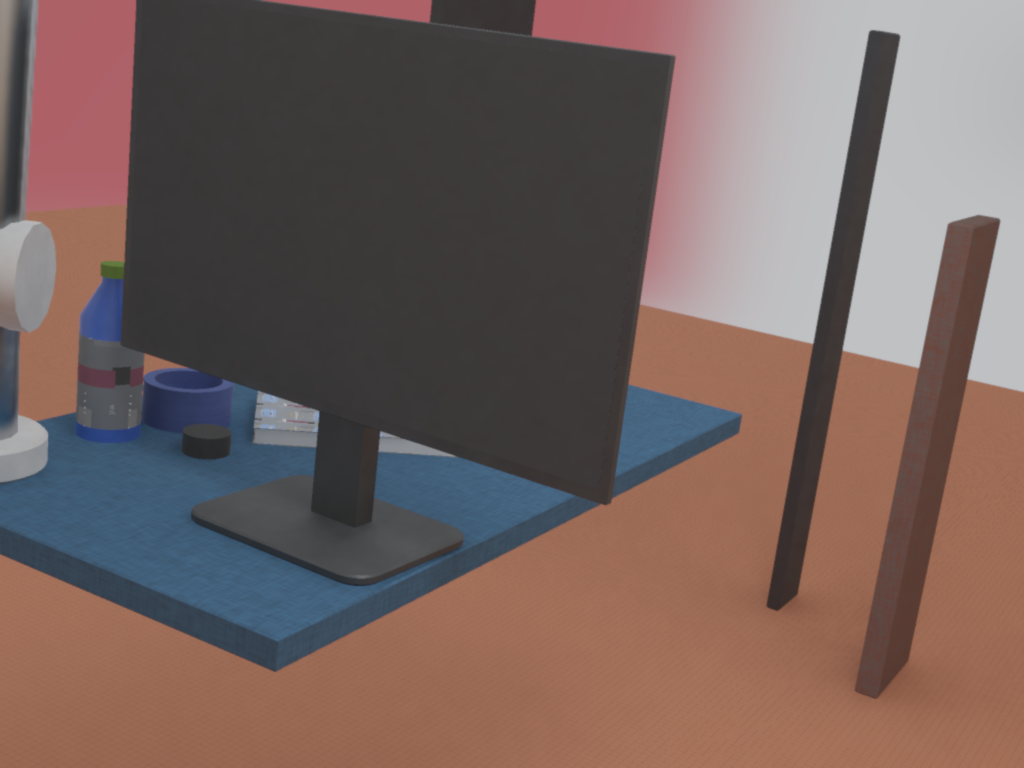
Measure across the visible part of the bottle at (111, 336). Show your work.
Physical size ≈ 19.3 cm
Endpoints: (108, 442), (114, 261)
Size in the image = √((114 − 108)² + (442 − 261)²) = 181 px
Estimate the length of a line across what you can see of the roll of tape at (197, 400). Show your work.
Physical size ≈ 9.6 cm
Endpoints: (143, 398), (231, 402)
Size in the image = √((231 − 143)² + (402 − 398)²) = 88 px
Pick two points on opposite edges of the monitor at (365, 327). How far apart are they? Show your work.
Physical size ≈ 48.1 cm
Endpoints: (332, 579), (407, 20)
Size in the image = √((407 − 332)² + (579 − 20)²) = 564 px
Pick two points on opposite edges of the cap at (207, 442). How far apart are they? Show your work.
Physical size ≈ 5.0 cm
Endpoints: (182, 442), (230, 442)
Size in the image = 230 − 182 = 48 px
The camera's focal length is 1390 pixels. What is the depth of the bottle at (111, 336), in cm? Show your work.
Depth = focal length × physical size / size in the image = 1390 × 19.3 / 181 = 148.2 cm
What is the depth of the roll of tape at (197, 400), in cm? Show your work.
Depth = focal length × physical size / size in the image = 1390 × 9.6 / 88 = 151.6 cm
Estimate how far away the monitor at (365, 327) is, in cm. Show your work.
Depth = focal length × physical size / size in the image = 1390 × 48.1 / 564 = 118.5 cm
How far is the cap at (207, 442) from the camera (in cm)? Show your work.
Depth = focal length × physical size / size in the image = 1390 × 5.0 / 48 = 144.8 cm
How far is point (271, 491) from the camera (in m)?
1.371
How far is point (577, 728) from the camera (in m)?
2.529
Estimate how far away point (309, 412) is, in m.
1.610
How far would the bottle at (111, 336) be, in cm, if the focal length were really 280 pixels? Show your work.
Depth = focal length × physical size / size in the image = 280 × 19.3 / 181 = 29.9 cm
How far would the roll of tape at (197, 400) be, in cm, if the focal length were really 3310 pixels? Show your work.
Depth = focal length × physical size / size in the image = 3310 × 9.6 / 88 = 361.1 cm
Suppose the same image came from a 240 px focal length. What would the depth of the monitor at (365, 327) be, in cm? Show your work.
Depth = focal length × physical size / size in the image = 240 × 48.1 / 564 = 20.5 cm
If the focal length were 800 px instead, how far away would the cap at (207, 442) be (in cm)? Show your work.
Depth = focal length × physical size / size in the image = 800 × 5.0 / 48 = 83.3 cm
